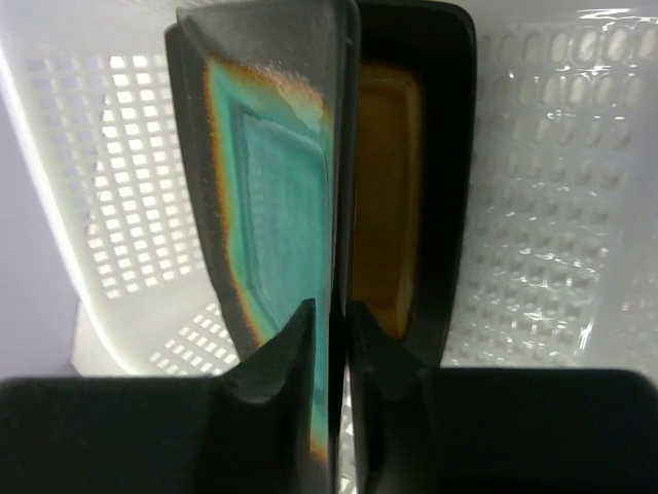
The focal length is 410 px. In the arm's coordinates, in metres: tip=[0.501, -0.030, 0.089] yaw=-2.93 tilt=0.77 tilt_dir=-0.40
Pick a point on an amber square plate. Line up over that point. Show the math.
Amber square plate: pixel (386, 206)
Where the gripper would land: (429, 241)
Error right in the picture ≈ -0.024 m
Error up in the picture ≈ 0.015 m
Picture right, in the arm's axes = (cos(yaw), sin(yaw)) = (cos(-2.93), sin(-2.93)) = (-0.978, -0.210)
Picture up, in the arm's axes = (-sin(yaw), cos(yaw)) = (0.210, -0.978)
Move = error right · picture right + error up · picture up = -0.024 · (-0.978, -0.210) + 0.015 · (0.210, -0.978) = (0.027, -0.010) m
New position = tip + move = (0.501, -0.030) + (0.027, -0.010) = (0.528, -0.040) m
Distance to move = √(0.027² + (-0.010)²) = 0.029 m
Lined up already (within 0.02 m)? 0.029 ≥ 0.02, so no
